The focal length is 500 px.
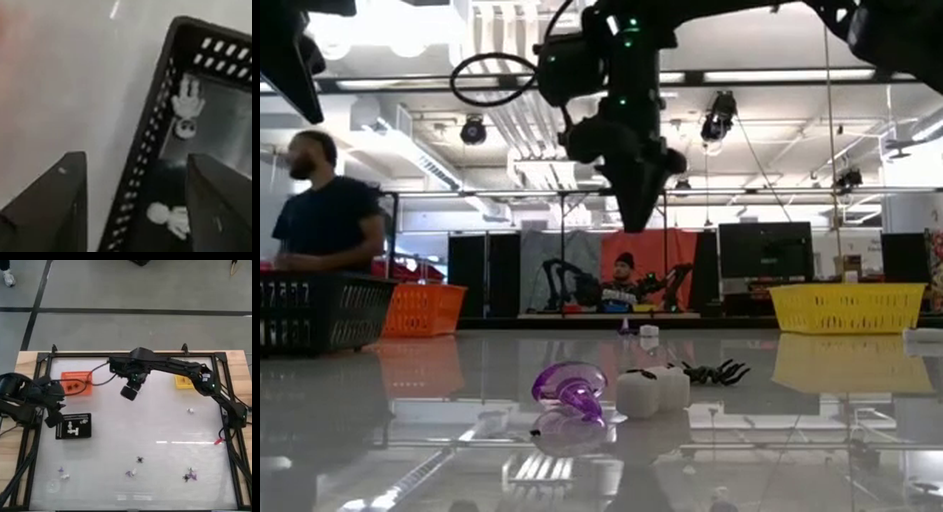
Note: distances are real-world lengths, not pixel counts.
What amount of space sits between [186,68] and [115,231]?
0.107m

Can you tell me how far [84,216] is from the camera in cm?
9.2

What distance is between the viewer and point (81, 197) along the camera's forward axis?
0.086m

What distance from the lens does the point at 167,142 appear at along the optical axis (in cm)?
29.9

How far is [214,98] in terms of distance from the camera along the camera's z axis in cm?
30.2

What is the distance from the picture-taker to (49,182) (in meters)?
0.089

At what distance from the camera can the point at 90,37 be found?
0.311 meters

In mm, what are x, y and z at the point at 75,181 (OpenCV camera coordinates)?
(-9, 10, 90)

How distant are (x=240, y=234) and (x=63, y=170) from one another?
0.036 meters

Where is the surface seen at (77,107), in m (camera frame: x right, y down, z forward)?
(-0.031, -0.012, 0.309)

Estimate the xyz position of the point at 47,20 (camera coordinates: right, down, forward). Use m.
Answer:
(-0.051, -0.068, 0.312)

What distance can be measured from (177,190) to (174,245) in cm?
3.1

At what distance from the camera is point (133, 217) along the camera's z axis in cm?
29.4

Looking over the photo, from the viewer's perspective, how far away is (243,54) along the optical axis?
272mm

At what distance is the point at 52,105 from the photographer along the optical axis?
30.9 cm
